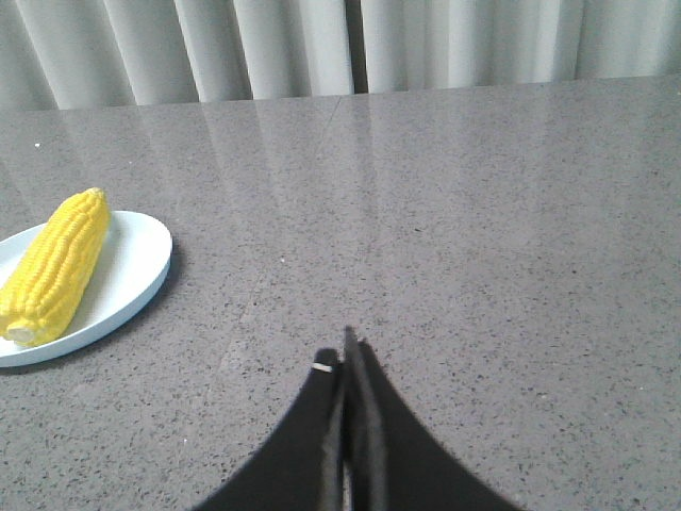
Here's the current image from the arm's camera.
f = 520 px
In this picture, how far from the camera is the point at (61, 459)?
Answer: Roughly 0.297 metres from the viewpoint.
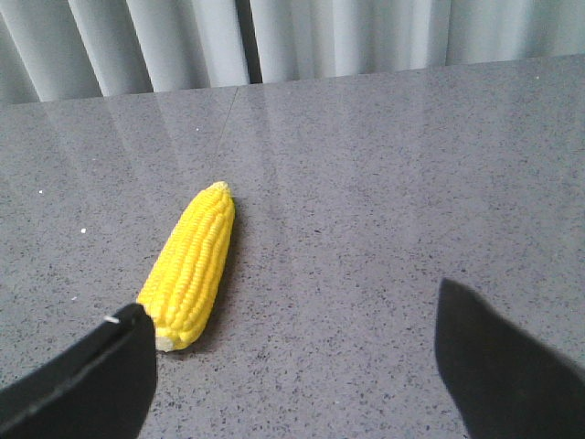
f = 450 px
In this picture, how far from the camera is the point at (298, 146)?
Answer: Roughly 0.533 metres from the viewpoint.
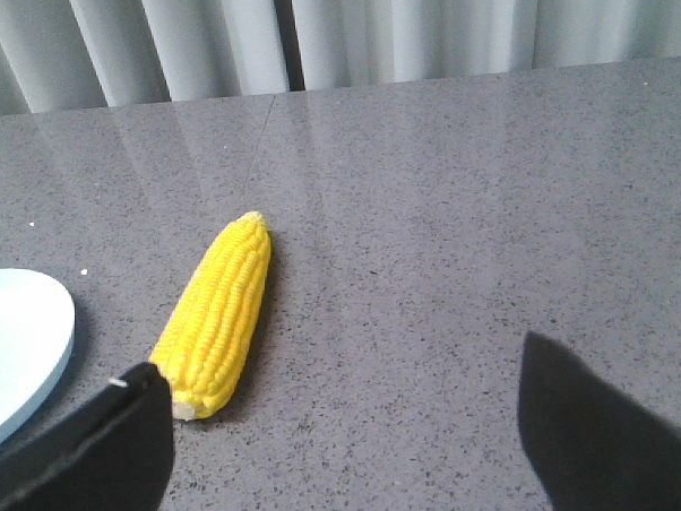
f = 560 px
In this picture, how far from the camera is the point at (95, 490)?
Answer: Roughly 0.085 metres from the viewpoint.
